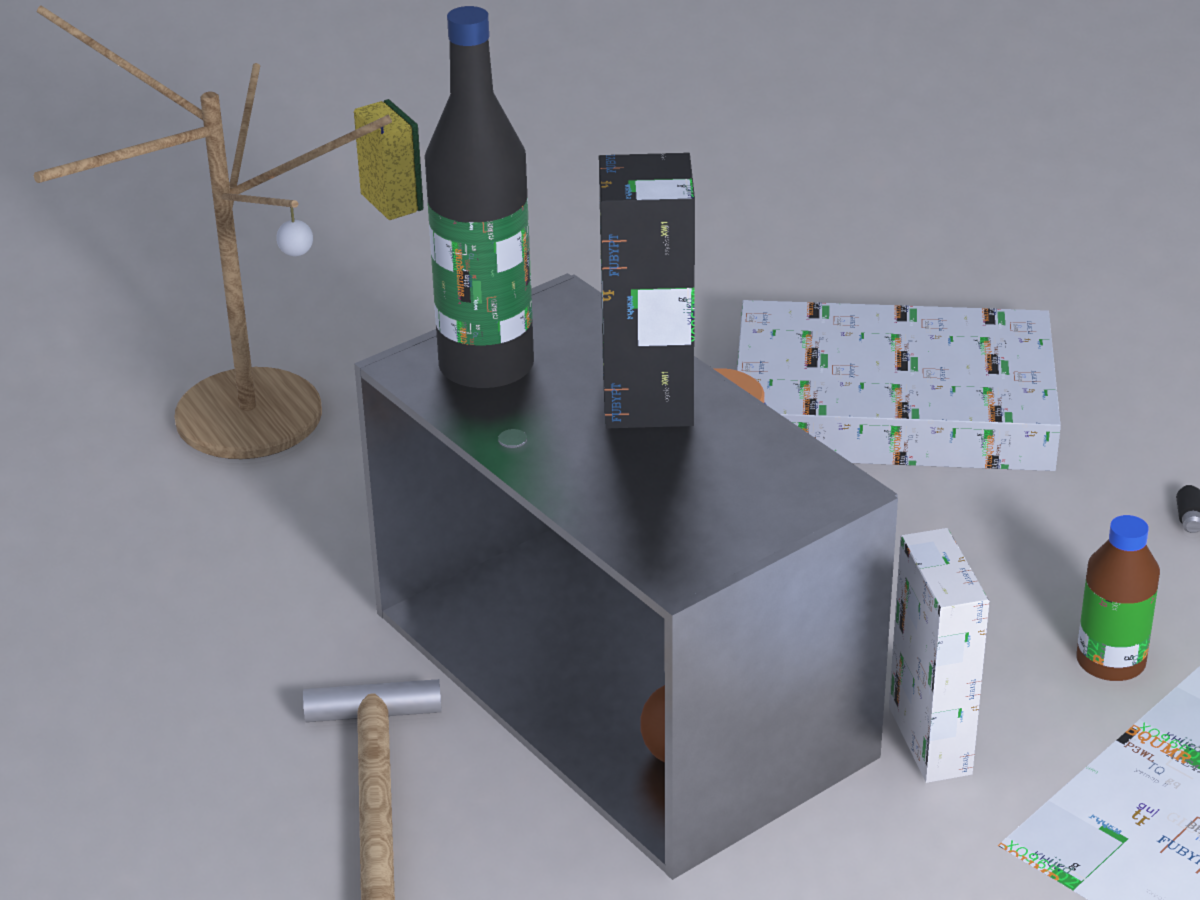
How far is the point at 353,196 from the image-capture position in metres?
2.688

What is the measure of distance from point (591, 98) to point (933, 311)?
25.11 inches

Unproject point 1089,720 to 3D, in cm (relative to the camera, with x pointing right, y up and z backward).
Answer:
(39.4, -21.8, -199.3)

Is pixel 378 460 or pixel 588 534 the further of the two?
pixel 378 460

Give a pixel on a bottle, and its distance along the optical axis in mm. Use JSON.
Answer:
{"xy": [1119, 603], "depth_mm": 1983}

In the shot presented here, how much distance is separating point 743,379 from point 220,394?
0.519 metres

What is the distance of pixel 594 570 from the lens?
7.039ft

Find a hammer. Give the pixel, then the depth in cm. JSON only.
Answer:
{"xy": [374, 762], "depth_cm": 193.1}

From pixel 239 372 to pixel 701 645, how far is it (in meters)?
0.732

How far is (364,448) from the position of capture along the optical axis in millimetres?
2009

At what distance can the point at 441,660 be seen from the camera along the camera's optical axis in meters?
2.053

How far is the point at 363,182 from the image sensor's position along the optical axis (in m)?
2.282

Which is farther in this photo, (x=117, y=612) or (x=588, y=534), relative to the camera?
(x=117, y=612)

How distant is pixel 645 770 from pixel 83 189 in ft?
3.651

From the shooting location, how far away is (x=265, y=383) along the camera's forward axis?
2376mm

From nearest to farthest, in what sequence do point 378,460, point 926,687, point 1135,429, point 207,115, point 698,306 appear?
point 926,687, point 378,460, point 207,115, point 1135,429, point 698,306

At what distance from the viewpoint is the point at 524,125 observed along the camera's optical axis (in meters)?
2.810

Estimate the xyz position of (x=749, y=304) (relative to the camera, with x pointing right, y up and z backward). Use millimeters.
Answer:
(145, 141, -2403)

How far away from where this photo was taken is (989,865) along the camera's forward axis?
6.119 ft
